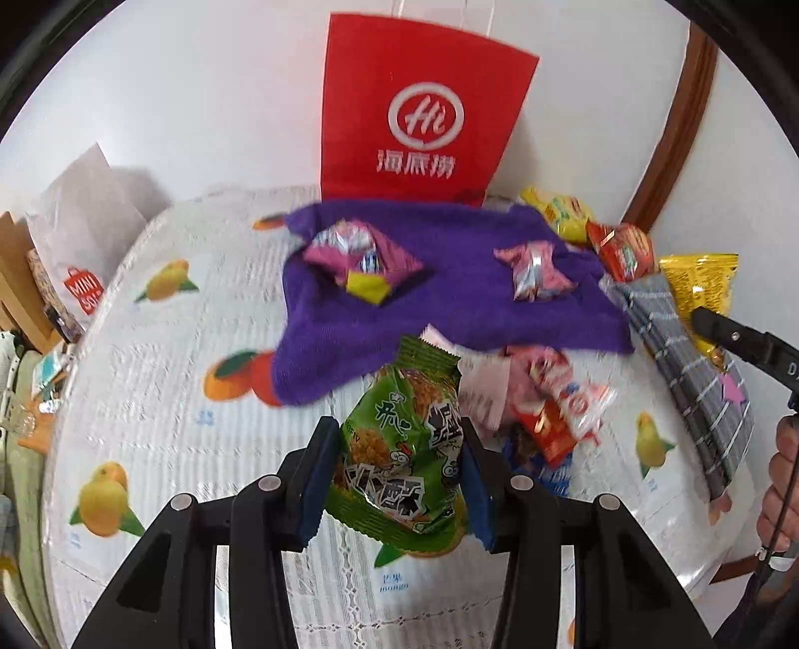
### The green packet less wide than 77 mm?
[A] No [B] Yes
[B] Yes

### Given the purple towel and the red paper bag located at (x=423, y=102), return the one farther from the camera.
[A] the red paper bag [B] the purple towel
[A] the red paper bag

